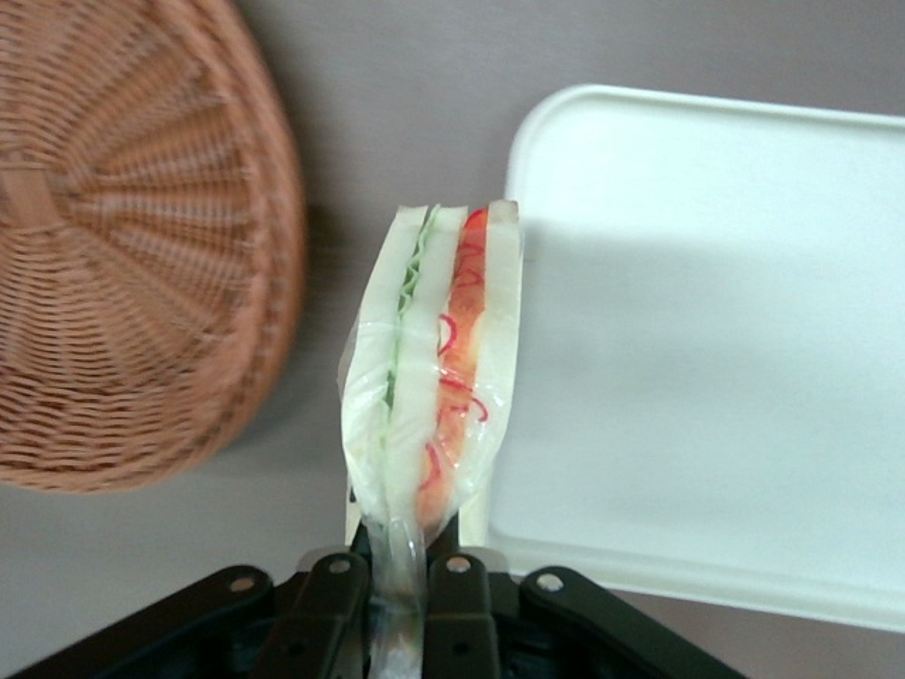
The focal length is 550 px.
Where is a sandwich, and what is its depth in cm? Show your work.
Location: (430, 374)
Edge pixels: (342, 431), (501, 444)
Span in the image = sqrt((501 - 342)^2 + (444 - 431)^2) = 160 px
Physical span: about 3.9 cm
Distance = focal length * physical span / span in the image = 550 * 3.9 / 160 = 13.4 cm
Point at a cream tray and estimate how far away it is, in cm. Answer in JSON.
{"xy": [707, 324], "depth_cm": 27.3}
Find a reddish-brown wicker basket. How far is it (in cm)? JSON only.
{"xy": [127, 241], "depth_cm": 27.6}
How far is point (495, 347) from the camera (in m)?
0.139
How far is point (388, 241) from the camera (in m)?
0.167
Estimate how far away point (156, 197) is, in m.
0.266
